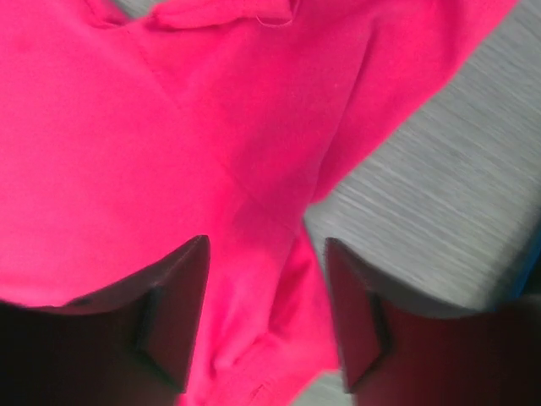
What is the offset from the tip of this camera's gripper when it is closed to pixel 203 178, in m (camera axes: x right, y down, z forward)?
(-0.035, -0.031, 0.032)

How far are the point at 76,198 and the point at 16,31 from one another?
0.09m

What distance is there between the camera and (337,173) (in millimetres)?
186

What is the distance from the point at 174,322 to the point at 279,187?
0.341 feet

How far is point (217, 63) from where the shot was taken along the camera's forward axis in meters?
0.16

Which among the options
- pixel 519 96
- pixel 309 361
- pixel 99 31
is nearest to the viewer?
pixel 99 31

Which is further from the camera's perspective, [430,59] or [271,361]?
[271,361]

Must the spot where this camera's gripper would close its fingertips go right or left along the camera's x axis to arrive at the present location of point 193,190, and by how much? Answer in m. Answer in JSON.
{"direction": "left", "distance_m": 0.041}

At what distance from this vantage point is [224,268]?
0.20m

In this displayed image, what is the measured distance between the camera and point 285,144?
0.579ft

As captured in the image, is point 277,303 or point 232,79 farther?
point 277,303

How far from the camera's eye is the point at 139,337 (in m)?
0.07

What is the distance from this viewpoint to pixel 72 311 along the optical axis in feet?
0.16

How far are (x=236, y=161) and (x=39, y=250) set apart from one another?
0.429ft

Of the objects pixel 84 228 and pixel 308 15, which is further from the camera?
pixel 84 228

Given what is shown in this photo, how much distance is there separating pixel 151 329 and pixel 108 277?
0.14 m

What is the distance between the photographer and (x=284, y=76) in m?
0.17

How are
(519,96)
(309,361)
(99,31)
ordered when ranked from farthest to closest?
(309,361)
(519,96)
(99,31)

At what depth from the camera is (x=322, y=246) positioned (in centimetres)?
20.2

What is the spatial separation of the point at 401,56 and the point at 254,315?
0.17 meters

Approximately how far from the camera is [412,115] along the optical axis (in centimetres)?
17.9

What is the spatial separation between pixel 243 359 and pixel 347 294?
5.65 inches

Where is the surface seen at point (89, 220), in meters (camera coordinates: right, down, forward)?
(-0.106, 0.010, 0.190)

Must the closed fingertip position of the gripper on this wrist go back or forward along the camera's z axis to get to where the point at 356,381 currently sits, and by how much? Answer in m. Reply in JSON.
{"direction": "back", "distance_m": 0.055}

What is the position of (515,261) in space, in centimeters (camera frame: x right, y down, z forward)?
(15.8, 3.8, 21.2)

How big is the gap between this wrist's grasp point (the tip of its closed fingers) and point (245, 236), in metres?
0.05

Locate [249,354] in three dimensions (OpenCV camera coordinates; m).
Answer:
(-0.015, 0.100, 0.217)
